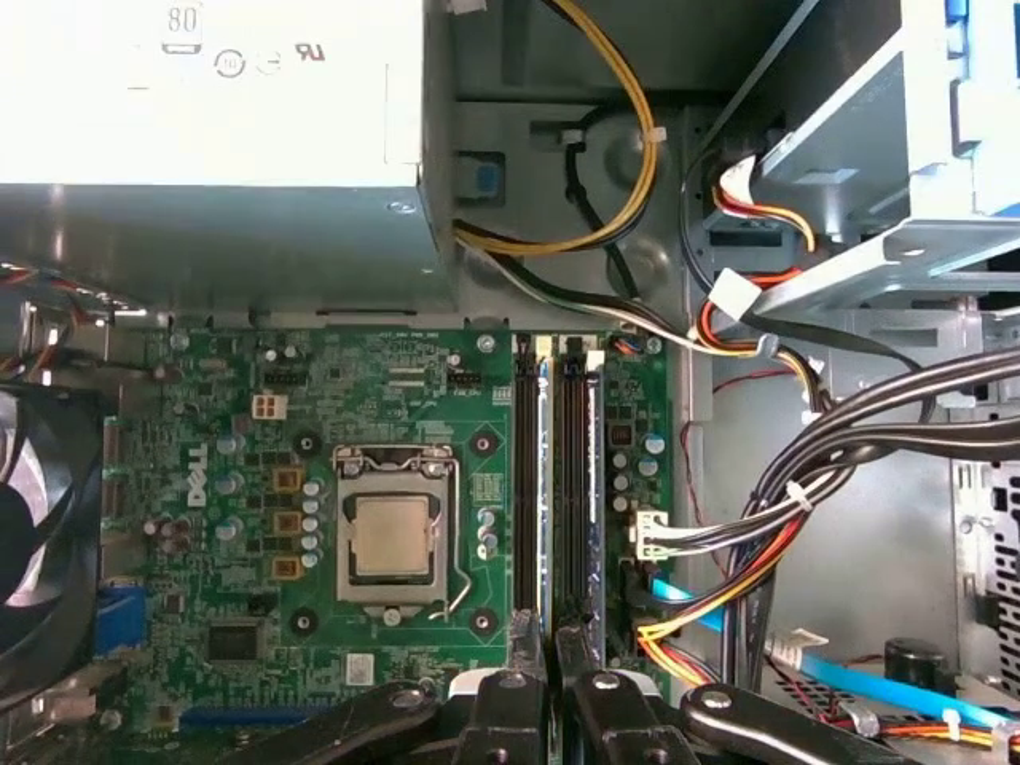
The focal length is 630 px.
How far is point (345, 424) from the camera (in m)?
0.271
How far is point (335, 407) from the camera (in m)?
0.272
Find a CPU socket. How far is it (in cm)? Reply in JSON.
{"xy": [399, 493], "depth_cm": 26.5}
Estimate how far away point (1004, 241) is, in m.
0.145
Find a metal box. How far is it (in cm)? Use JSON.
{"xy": [231, 155], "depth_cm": 13.3}
